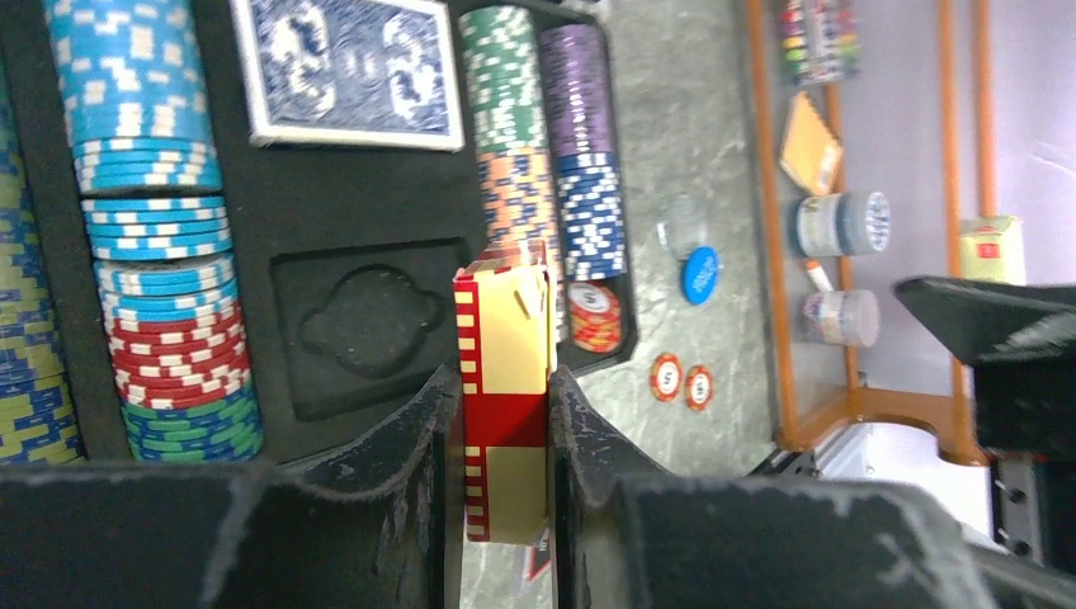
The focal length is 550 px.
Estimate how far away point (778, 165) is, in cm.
54.4
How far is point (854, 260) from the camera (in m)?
0.660
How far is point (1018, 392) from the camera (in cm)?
22.4
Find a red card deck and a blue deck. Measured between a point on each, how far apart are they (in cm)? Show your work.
Red card deck: at (505, 331), depth ≈ 11.9 cm
Blue deck: at (349, 70), depth ≈ 21.9 cm
Gap in the image plane ≈ 12.2 cm
Depth gap = 21.9 − 11.9 = 10.0 cm
Straight-line distance = √(gap in the image plane² + depth gap²) = √(12.2² + 10.0²) = 15.8 cm
